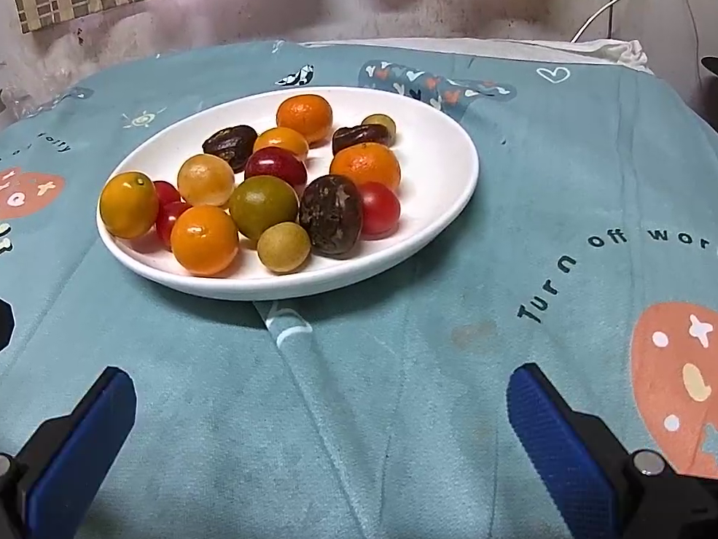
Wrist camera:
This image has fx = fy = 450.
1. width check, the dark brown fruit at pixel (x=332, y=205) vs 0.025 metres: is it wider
Yes
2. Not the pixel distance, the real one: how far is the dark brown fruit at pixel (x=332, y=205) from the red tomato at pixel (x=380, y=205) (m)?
About 0.031 metres
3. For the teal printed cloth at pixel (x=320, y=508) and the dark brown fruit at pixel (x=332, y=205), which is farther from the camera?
The dark brown fruit
